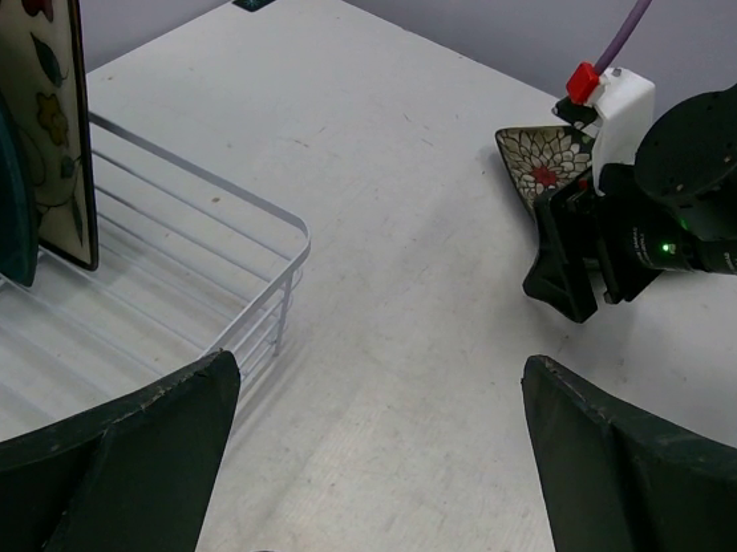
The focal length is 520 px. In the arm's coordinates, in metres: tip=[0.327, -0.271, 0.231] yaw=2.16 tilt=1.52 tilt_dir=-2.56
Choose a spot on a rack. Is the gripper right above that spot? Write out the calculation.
Rack: pixel (181, 256)
Spot straight below the gripper: (332, 540)
Offset right in the picture ≈ -0.140 m
Offset up in the picture ≈ 0.210 m
Picture right, in the arm's axes = (cos(yaw), sin(yaw)) = (cos(2.16), sin(2.16)) = (-0.556, 0.831)
Picture up, in the arm's axes = (-sin(yaw), cos(yaw)) = (-0.831, -0.556)
Move = offset right × picture right + offset up × picture up = -0.140 × (-0.556, 0.831) + 0.210 × (-0.831, -0.556) = (-0.097, -0.233) m
Target = tip + move = (0.327, -0.271) + (-0.097, -0.233) = (0.230, -0.504) m
Length of the move = √((-0.097)² + (-0.233)²) = 0.252 m
Lined up (within 0.02 m)? 0.252 ≥ 0.02, so no
